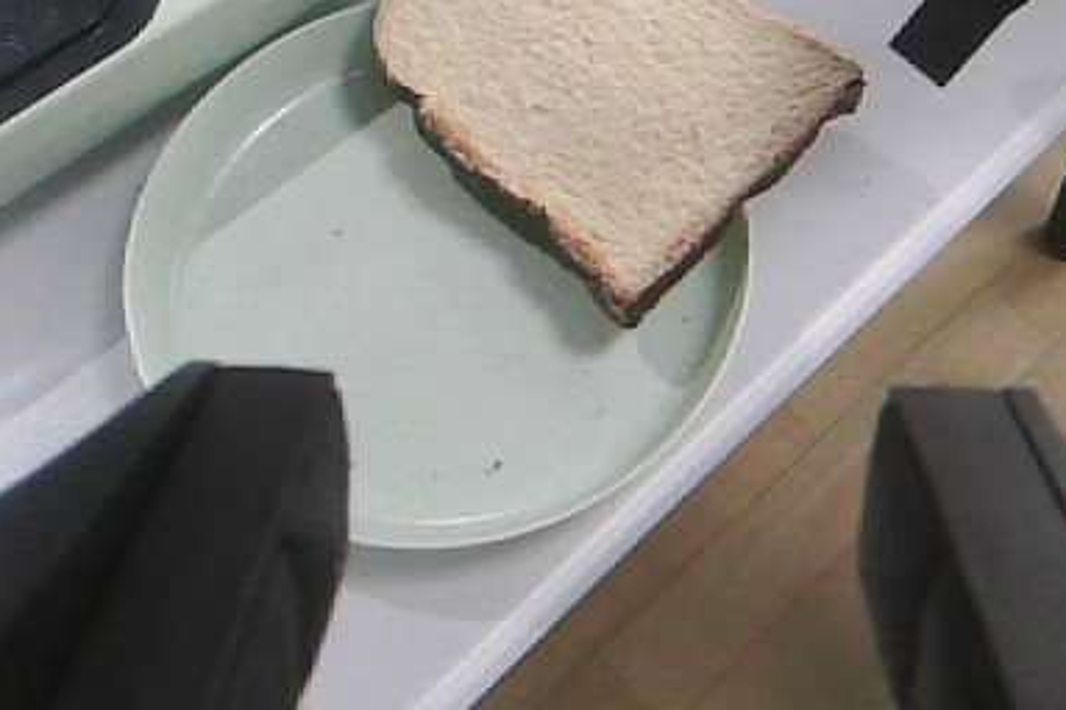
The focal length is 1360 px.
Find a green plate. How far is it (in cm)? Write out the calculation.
Position in the image: (310, 235)
Edge pixels: (162, 159), (665, 445)
Apparent span = √((665 - 162)² + (445 - 159)²) = 579 px
Physical span ≈ 17.6 cm
Distance = focal length · physical span / apparent span = 1360 · 17.6 / 579 = 41.3 cm
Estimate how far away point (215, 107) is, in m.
0.43
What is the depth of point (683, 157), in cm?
41.0
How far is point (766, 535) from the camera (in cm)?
118.6
